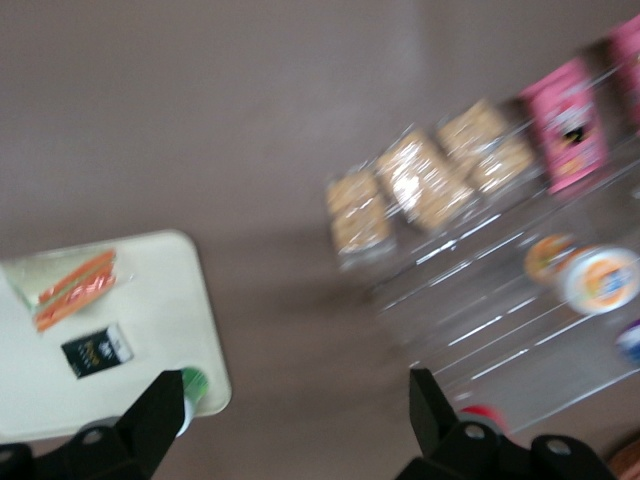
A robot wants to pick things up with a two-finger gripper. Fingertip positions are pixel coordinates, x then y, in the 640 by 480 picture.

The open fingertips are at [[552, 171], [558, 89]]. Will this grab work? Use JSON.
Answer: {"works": false, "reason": "too_narrow"}

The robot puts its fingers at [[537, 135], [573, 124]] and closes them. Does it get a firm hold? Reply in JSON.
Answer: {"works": false, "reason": "too_narrow"}

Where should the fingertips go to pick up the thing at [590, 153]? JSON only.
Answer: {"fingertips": [[516, 145], [595, 116]]}

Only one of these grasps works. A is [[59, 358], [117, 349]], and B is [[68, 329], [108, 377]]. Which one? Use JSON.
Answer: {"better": "B", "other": "finger_hits_object"}

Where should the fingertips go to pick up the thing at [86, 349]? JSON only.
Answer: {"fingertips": [[87, 327], [107, 372]]}

